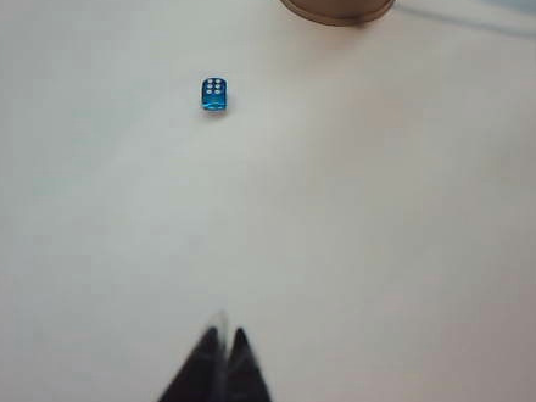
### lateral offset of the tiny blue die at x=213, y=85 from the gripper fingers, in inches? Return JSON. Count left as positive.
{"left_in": 0.9}

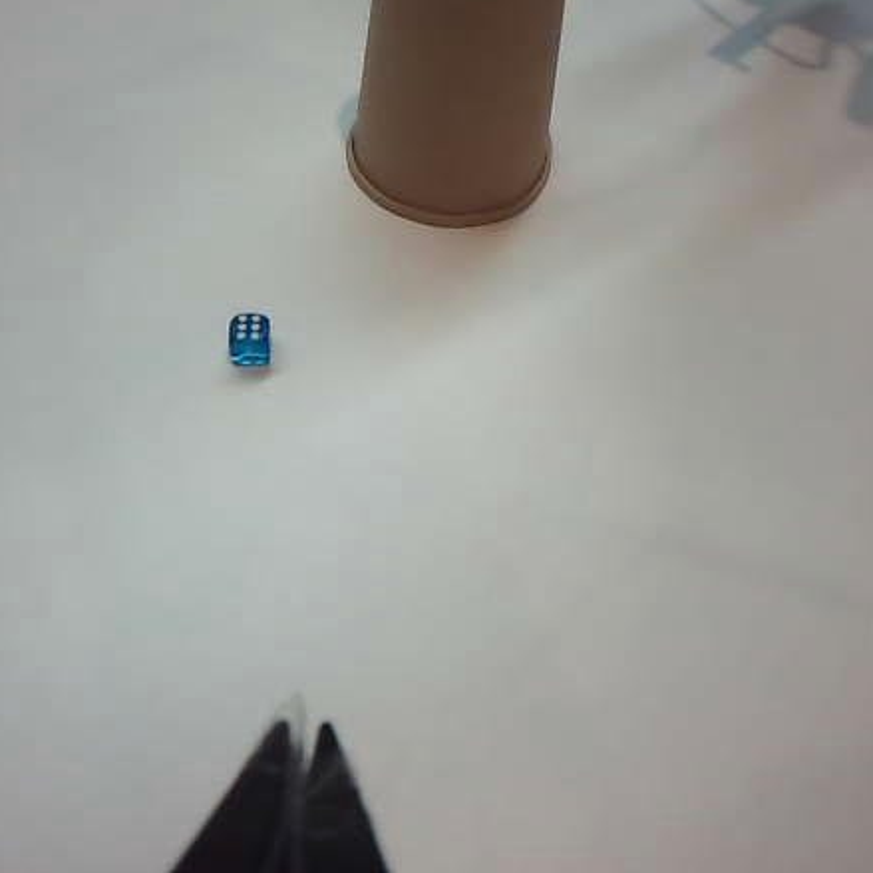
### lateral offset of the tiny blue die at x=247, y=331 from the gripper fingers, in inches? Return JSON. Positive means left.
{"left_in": 1.3}

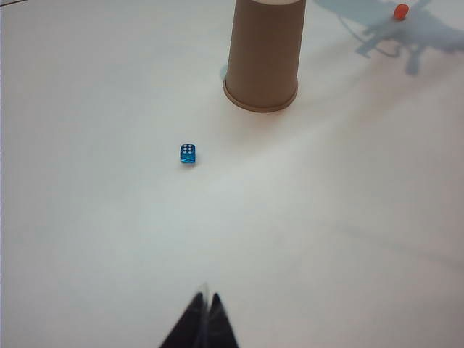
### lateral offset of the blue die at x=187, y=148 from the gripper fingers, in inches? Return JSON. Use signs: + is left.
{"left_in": 1.3}

